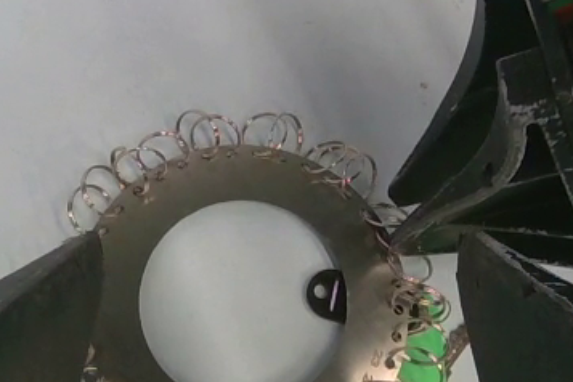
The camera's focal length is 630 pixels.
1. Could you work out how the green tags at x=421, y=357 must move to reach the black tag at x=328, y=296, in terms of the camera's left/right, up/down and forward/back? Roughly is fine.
4 cm to the left, 3 cm up and 1 cm forward
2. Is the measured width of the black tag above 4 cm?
no
